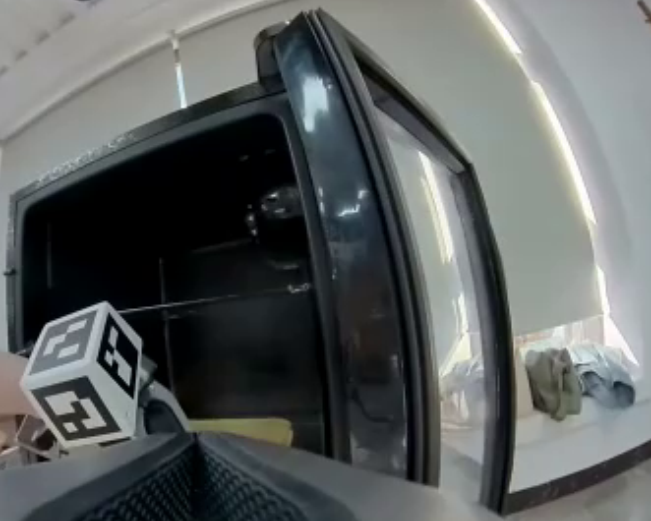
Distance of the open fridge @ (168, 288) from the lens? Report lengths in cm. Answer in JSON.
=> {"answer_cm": 52.7}
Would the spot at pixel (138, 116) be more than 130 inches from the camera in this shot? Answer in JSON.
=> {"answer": false}
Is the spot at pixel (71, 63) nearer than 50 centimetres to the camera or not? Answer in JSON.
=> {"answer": false}
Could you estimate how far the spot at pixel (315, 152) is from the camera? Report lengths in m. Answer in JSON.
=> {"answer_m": 0.191}
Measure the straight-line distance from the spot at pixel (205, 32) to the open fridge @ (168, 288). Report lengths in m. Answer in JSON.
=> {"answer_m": 1.796}
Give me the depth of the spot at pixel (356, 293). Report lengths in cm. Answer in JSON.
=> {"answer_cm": 17.7}
